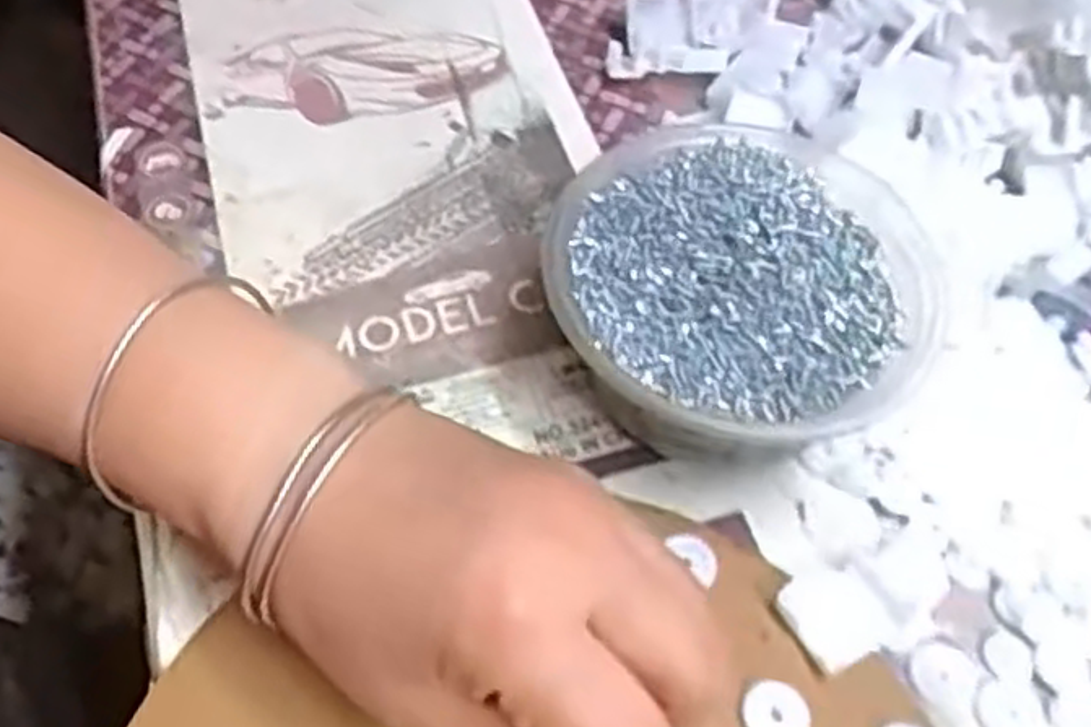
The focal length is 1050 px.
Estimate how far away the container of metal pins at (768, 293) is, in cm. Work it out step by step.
Endpoints: (542, 288), (944, 288)
True size ≈ 12.5 cm
Size in pixels = 944 - 542 = 402 px
Depth = focal length × true size / size in pixels = 1050 × 12.5 / 402 = 32.6 cm
